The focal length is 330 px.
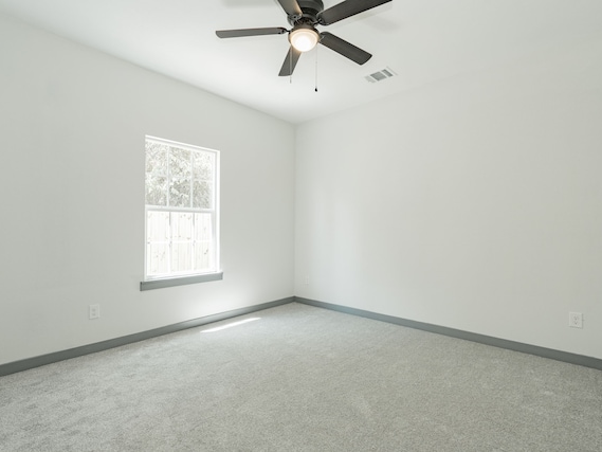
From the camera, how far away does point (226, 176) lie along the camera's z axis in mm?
4243

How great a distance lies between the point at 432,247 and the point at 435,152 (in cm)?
108

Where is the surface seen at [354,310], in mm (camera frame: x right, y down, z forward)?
(730, 1153, 4456)

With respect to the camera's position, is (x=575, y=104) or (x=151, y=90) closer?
(x=575, y=104)

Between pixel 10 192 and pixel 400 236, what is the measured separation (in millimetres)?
3886

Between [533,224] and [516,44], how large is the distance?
1643 millimetres

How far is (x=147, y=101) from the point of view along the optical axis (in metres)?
3.45

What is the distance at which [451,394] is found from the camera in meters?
2.33

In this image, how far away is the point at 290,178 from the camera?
5.17m

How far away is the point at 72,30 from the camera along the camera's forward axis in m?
2.76

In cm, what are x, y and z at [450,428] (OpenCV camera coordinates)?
(87, 118, 193)

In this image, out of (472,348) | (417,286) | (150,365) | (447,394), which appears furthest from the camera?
(417,286)

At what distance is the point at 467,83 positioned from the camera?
3535 mm

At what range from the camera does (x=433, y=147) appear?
3783mm

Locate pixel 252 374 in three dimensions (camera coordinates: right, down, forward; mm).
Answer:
(-395, 1194, 2613)

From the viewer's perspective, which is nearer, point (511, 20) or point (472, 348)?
point (511, 20)

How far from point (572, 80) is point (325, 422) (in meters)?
3.50

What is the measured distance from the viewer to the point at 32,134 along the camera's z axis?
2.68 meters

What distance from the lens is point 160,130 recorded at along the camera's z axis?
11.7ft

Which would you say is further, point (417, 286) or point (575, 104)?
point (417, 286)

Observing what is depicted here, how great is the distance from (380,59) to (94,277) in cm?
348

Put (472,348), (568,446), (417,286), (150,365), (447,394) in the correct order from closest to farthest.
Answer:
(568,446) < (447,394) < (150,365) < (472,348) < (417,286)

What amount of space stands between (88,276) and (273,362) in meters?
1.89
